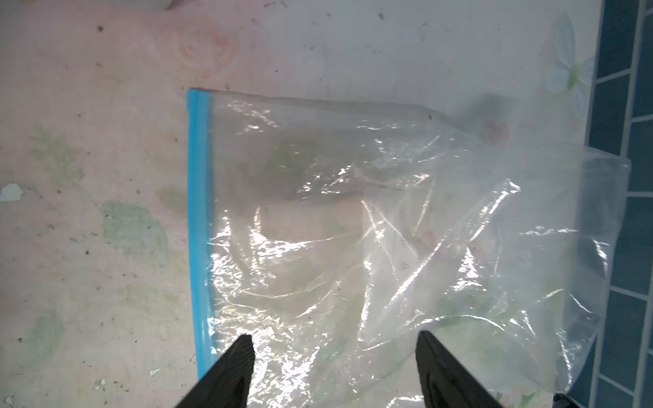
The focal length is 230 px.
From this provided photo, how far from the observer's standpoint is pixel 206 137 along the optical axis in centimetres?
16.5

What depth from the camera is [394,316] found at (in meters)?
0.227

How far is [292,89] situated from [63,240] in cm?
17.9

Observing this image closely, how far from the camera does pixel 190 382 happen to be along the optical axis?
17.7 cm

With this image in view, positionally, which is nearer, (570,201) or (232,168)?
(232,168)

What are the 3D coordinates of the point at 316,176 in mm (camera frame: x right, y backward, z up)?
(-13, -191, 28)

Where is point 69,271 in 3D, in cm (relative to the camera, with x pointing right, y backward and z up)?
(-17.0, -14.9, -3.6)

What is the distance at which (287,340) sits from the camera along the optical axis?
196 mm

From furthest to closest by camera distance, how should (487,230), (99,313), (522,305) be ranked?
(522,305), (487,230), (99,313)

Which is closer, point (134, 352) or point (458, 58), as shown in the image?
point (134, 352)

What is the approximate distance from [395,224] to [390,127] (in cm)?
8.4

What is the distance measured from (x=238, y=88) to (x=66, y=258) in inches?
6.07

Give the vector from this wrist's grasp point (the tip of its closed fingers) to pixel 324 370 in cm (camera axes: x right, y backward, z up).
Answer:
(-0.6, -11.4, -8.3)

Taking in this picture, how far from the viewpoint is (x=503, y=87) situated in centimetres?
24.4

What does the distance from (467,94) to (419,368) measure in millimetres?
241

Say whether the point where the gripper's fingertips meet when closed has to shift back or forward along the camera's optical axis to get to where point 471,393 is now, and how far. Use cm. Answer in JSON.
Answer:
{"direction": "back", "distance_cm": 3.0}

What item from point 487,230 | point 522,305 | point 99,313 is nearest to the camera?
point 99,313

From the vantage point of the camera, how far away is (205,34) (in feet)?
0.521

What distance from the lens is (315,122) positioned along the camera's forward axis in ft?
0.614

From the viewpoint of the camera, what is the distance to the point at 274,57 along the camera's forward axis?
0.569ft

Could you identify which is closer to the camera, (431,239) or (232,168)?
(232,168)

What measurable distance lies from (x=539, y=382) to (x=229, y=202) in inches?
17.45

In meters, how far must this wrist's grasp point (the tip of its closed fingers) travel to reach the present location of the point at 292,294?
0.106

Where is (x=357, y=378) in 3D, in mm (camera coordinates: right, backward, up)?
(25, -220, -148)

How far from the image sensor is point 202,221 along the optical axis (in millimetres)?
169

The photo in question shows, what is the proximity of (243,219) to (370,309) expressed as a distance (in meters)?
0.138

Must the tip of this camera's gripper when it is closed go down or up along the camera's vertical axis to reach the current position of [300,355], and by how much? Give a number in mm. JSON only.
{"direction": "down", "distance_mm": 66}
